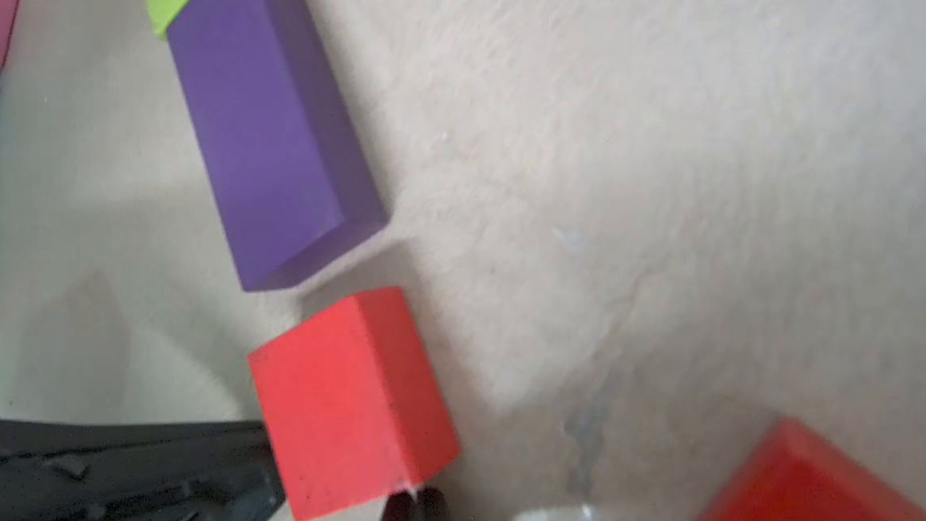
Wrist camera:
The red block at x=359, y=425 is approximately 3.4 cm in width.
